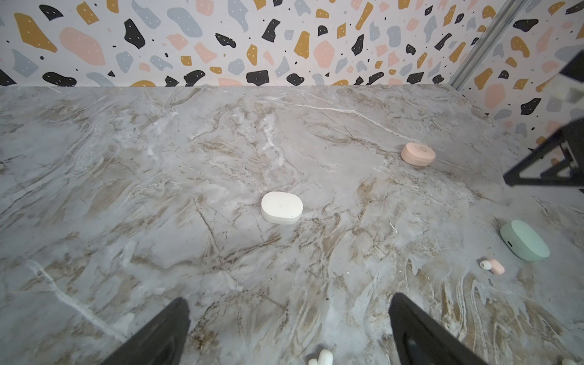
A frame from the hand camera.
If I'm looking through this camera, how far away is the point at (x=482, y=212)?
36.7 centimetres
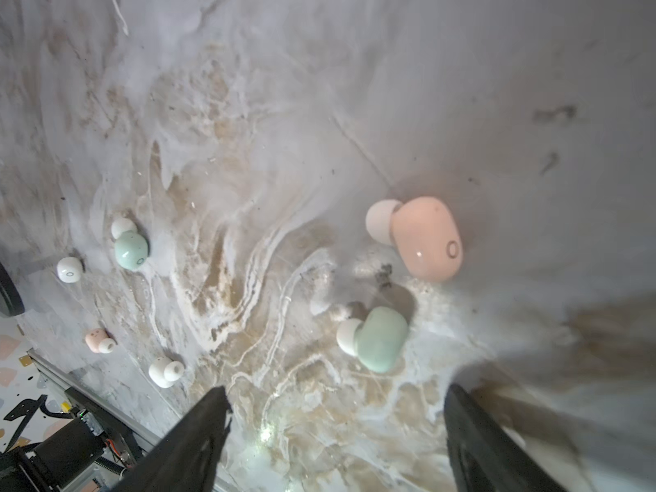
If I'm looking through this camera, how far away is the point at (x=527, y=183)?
6.4 centimetres
